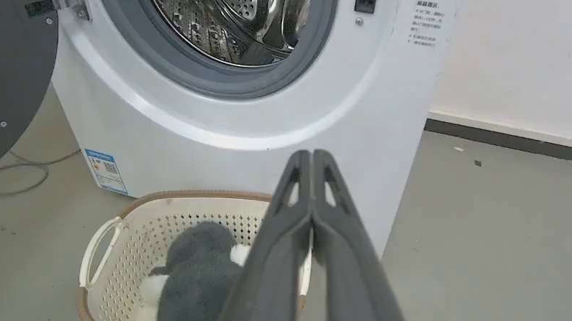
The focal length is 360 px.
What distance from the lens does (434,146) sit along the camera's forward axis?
98.3 cm

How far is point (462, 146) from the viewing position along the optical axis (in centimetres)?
98.4

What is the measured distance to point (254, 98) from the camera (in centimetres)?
52.8

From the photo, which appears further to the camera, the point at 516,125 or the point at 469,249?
the point at 516,125

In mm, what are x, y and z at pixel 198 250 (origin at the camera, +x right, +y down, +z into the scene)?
(-139, 146, 584)

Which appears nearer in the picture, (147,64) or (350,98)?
(350,98)

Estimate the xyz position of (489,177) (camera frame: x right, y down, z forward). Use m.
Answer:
(0.529, 0.045, 0.887)

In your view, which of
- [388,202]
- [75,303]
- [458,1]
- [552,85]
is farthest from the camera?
[552,85]

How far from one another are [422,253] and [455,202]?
0.18 m

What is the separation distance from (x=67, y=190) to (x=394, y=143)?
0.76 metres

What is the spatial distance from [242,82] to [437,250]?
526 mm

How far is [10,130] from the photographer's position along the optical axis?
501mm

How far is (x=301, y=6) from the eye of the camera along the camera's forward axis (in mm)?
781

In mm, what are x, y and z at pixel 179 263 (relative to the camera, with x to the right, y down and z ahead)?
(-167, 162, 572)

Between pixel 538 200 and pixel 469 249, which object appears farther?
pixel 538 200

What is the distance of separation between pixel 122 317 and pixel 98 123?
33.5cm

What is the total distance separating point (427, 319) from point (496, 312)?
0.441 ft

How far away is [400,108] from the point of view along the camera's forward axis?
433 millimetres

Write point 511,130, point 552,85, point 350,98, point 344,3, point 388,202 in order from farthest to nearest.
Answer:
point 511,130, point 552,85, point 388,202, point 350,98, point 344,3

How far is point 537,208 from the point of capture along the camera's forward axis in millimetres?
808

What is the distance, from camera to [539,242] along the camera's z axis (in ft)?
2.41

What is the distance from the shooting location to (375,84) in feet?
1.39

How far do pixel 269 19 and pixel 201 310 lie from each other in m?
0.65
